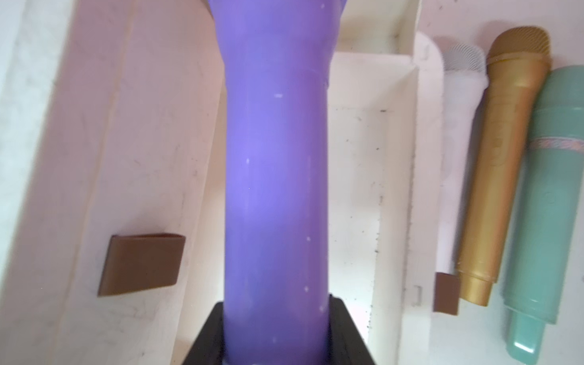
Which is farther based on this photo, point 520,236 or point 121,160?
point 520,236

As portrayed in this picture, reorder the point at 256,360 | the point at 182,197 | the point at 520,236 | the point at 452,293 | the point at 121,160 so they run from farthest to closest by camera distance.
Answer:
1. the point at 520,236
2. the point at 452,293
3. the point at 182,197
4. the point at 121,160
5. the point at 256,360

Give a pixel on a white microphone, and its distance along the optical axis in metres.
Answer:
[459, 133], 0.251 metres

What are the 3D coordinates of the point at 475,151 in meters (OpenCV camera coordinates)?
(0.177, -0.029, 0.270)

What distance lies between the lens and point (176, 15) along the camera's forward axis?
0.114m

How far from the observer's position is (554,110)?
238 millimetres

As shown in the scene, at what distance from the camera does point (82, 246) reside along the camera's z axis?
0.087 m

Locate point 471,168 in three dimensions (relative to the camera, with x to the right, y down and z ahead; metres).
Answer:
(0.171, -0.014, 0.269)

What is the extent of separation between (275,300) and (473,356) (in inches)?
11.20

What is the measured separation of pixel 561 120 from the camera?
0.773 ft

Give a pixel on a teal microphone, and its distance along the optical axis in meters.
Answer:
[549,193], 0.236 meters

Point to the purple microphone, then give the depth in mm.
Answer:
(277,133), 71 mm

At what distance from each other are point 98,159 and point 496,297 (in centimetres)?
32.5

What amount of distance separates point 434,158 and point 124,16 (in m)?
0.154

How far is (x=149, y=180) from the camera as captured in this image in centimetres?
11.2

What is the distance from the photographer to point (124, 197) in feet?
0.330

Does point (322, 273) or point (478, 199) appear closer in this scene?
point (322, 273)

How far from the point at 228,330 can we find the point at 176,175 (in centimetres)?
8.3

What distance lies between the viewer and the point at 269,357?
64 millimetres

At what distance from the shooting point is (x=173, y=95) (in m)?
0.120

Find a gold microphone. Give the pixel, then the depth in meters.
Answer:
[499,173], 0.247 meters
